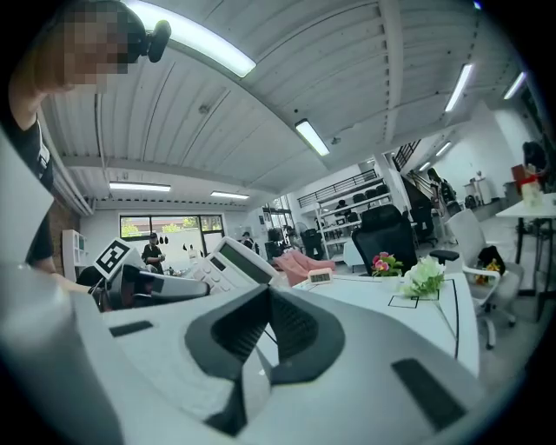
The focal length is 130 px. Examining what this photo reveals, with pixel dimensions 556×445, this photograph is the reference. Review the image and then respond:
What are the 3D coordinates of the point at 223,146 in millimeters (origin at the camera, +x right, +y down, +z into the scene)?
(-854, -1342, 2056)

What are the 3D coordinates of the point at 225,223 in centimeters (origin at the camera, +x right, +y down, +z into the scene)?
(-163.4, 5.3, 445.3)

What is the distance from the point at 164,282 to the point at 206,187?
3.643 meters

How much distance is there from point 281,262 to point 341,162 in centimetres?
333.6

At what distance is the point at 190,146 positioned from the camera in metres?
1.812

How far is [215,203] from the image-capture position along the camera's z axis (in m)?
4.490

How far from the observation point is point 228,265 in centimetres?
18.4

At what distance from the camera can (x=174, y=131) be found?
1.410 meters

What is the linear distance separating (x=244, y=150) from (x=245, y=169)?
26.51 inches

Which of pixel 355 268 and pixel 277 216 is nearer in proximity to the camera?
pixel 355 268

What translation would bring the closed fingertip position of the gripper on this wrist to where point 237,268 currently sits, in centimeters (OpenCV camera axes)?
(-4.3, 1.4, 7.5)

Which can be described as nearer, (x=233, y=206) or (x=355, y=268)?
(x=355, y=268)

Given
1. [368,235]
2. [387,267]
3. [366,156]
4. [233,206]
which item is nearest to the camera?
[387,267]

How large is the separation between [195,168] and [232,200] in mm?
2134

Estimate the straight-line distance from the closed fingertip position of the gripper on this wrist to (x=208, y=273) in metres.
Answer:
0.112

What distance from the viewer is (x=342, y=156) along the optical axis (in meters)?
3.118

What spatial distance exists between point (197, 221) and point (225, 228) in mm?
998

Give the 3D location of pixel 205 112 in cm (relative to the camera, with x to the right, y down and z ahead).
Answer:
(-87.9, -145.1, 132.1)

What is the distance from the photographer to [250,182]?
11.783ft

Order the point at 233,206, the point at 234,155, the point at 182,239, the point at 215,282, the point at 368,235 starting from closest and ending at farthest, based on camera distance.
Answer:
the point at 215,282 < the point at 368,235 < the point at 234,155 < the point at 182,239 < the point at 233,206

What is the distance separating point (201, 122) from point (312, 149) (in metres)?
2.076

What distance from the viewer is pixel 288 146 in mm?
2431

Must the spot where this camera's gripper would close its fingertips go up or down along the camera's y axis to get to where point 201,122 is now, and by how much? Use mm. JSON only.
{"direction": "up", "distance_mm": 1464}

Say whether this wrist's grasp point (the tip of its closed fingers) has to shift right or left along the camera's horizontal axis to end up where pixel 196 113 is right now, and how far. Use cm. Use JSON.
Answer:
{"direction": "left", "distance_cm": 98.3}

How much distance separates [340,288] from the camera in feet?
1.792

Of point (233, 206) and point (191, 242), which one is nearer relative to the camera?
point (191, 242)

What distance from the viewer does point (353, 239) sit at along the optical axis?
3.192 feet
